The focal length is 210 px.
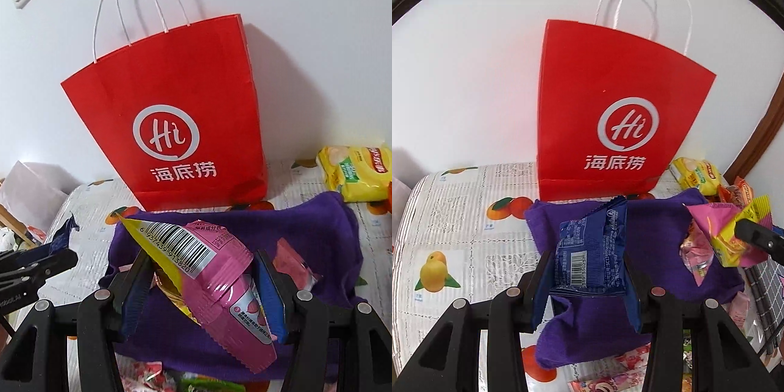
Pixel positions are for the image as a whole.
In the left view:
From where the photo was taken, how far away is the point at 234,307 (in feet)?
0.292

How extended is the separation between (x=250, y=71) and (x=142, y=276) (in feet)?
0.660

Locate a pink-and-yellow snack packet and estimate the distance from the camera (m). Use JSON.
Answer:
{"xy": [217, 274], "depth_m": 0.093}

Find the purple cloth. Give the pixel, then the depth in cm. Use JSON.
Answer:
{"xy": [303, 226], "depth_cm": 26.2}

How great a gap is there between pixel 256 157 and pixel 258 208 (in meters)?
0.101

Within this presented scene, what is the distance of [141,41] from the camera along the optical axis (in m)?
0.170

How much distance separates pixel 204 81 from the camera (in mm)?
197

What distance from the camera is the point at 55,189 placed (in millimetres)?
526

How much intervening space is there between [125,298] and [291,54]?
0.343 meters

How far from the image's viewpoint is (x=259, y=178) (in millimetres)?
292

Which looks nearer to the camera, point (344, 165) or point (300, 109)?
point (344, 165)

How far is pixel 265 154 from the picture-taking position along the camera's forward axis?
39.0cm

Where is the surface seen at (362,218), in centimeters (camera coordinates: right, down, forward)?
(25.5, 3.5, 25.5)

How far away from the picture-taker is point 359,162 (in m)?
0.264

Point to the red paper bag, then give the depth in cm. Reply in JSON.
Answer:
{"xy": [178, 118], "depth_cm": 23.4}

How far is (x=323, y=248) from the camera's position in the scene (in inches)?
9.60

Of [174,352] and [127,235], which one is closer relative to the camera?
[174,352]

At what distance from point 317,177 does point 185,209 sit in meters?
0.244

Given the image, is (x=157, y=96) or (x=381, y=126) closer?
(x=157, y=96)

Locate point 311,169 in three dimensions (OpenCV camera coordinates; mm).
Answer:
(214, -51, 355)
